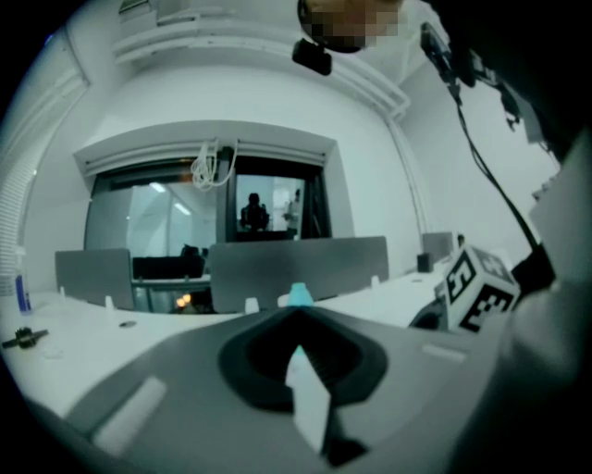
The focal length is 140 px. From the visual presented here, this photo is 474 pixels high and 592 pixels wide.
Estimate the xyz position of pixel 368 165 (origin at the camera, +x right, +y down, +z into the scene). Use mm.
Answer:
(601, -602, 1027)

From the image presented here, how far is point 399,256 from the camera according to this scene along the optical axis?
1.01m

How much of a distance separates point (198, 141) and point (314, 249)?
1.01 meters

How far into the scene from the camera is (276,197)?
1199mm

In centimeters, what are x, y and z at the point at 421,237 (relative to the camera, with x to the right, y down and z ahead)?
(135.0, 1.0, 122.5)

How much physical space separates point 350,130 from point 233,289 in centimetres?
146.4

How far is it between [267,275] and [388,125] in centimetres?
235.9

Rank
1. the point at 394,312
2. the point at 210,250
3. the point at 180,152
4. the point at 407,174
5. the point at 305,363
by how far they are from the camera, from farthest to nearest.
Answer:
the point at 407,174 → the point at 180,152 → the point at 210,250 → the point at 394,312 → the point at 305,363

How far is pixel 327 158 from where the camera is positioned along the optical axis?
1.04 meters

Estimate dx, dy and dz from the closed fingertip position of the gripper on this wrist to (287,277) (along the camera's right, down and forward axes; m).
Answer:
(-0.043, 0.090, 0.369)

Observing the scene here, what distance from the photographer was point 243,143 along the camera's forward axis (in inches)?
32.40

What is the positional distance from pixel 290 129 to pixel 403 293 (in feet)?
3.62

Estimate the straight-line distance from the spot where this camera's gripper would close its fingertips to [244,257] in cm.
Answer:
38.3

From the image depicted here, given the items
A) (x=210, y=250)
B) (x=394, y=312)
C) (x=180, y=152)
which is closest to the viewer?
(x=394, y=312)

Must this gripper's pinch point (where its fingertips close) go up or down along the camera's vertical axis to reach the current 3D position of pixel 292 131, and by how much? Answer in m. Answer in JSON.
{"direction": "up", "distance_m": 0.758}

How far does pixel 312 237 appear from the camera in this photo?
47.82 inches

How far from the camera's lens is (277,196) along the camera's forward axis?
3.946 ft

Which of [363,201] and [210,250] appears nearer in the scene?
[210,250]

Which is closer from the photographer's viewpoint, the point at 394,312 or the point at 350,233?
the point at 394,312

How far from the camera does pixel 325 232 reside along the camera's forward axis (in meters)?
1.09

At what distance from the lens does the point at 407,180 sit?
1329 mm

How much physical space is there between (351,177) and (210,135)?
994mm

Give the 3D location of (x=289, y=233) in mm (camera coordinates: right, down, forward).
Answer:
(-72, -24, 1211)

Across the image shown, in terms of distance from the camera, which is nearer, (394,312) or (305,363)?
(305,363)

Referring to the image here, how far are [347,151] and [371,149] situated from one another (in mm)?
391

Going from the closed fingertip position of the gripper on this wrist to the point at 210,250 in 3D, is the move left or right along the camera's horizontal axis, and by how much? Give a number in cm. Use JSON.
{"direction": "left", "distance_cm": 29.6}

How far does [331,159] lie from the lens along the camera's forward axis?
3.277ft
